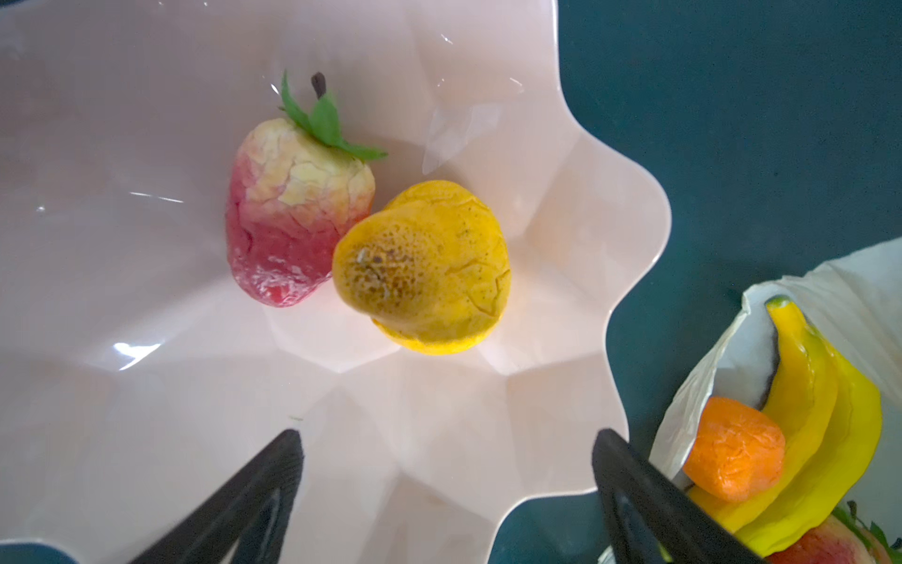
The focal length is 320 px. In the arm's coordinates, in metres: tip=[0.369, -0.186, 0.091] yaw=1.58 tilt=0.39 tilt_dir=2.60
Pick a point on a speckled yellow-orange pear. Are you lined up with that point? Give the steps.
Speckled yellow-orange pear: at (424, 268)
Spot straight below the gripper: (412, 357)
Offset right in the picture ≈ -0.004 m
Offset up in the picture ≈ 0.052 m
Picture right, in the arm's axes = (cos(yaw), sin(yaw)) = (cos(1.58), sin(1.58)) = (-0.009, 1.000)
Picture up, in the arm's axes = (-sin(yaw), cos(yaw)) = (-1.000, -0.009)
Move = offset right * picture right + offset up * picture up = -0.004 * (-0.009, 1.000) + 0.052 * (-1.000, -0.009) = (-0.052, -0.004) m
Target = tip + move = (0.369, -0.186) + (-0.052, -0.004) = (0.317, -0.190) m
Distance to move = sqrt((-0.052)^2 + (-0.004)^2) = 0.052 m
Lined up (within 0.02 m)? 0.052 >= 0.02, so no
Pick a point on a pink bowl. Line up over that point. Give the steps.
Pink bowl: at (146, 390)
Spot straight below the gripper: (412, 357)
Offset right in the picture ≈ -0.109 m
Offset up in the picture ≈ 0.003 m
Picture right, in the arm's axes = (cos(yaw), sin(yaw)) = (cos(1.58), sin(1.58)) = (-0.009, 1.000)
Picture up, in the arm's axes = (-sin(yaw), cos(yaw)) = (-1.000, -0.009)
Move = offset right * picture right + offset up * picture up = -0.109 * (-0.009, 1.000) + 0.003 * (-1.000, -0.009) = (-0.002, -0.109) m
Target = tip + move = (0.369, -0.186) + (-0.002, -0.109) = (0.367, -0.295) m
Distance to move = sqrt((-0.002)^2 + (-0.109)^2) = 0.109 m
Lined up already (within 0.02 m)? 0.109 >= 0.02, so no
